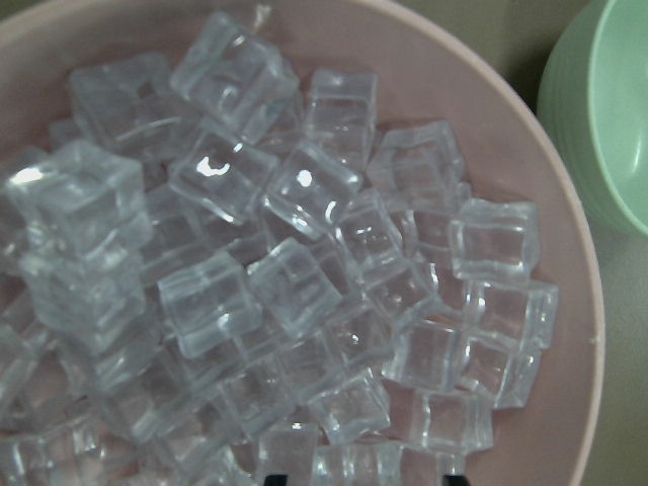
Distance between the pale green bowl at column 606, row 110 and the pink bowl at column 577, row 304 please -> That's roughly 6.7 in.
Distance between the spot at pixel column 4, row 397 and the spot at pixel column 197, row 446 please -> That's roughly 2.4 in.
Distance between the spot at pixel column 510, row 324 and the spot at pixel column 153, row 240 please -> That's roughly 4.6 in.
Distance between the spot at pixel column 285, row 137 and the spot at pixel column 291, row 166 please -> That's roughly 0.4 in.
